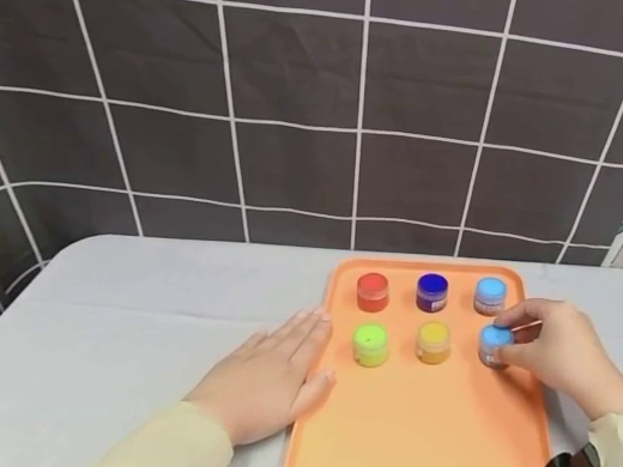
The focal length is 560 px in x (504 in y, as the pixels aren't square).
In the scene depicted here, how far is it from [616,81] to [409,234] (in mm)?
295

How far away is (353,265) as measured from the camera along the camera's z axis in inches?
25.70

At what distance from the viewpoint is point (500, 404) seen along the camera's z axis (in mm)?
506

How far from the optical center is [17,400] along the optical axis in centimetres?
56.6

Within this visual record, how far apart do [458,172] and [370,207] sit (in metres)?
0.111

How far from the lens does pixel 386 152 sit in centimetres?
58.6

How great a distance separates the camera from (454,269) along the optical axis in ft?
2.101

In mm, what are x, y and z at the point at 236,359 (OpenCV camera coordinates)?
(-60, 120, 519)

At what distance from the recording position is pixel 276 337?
1.825ft

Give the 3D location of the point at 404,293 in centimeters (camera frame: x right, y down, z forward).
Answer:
(10.2, 7.5, 62.1)

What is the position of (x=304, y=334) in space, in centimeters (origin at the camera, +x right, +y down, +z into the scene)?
(-0.4, 10.7, 56.2)

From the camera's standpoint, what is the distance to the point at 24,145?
654mm

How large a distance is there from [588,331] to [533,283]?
193 millimetres

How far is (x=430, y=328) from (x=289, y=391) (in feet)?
0.470

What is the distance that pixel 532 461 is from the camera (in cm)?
46.0

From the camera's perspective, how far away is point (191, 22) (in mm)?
519
